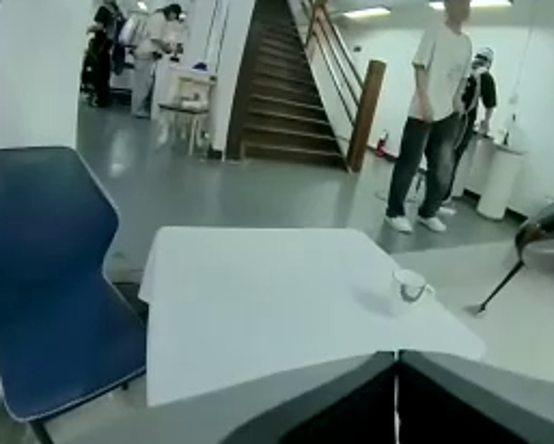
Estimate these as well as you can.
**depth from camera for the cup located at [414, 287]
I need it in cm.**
64.3

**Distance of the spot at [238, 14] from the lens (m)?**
2.843

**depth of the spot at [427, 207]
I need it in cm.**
237.8

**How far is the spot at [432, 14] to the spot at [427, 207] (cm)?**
334.6

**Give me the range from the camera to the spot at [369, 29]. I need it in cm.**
506.1

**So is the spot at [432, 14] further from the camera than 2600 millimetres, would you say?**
Yes

